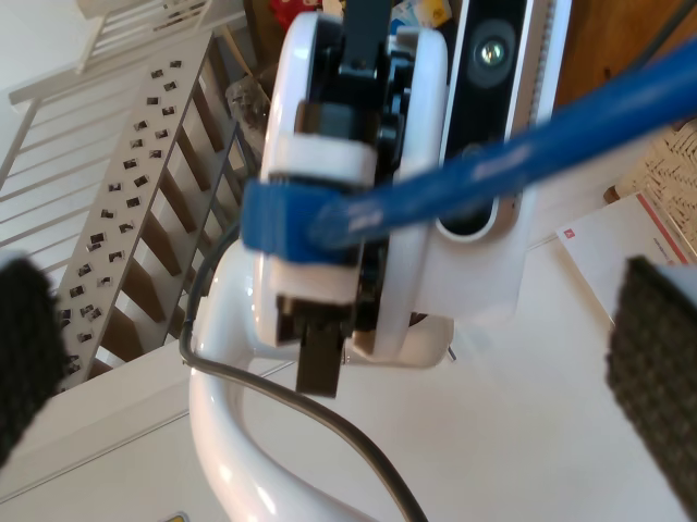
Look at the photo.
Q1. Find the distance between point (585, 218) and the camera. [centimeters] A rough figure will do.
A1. 159 centimeters

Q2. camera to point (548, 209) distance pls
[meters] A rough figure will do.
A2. 1.70 meters

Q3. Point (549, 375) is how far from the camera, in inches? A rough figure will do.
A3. 60 inches

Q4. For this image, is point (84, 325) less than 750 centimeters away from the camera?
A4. yes

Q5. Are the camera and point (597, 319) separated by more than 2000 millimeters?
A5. no

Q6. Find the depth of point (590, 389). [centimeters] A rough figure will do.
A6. 150 centimeters

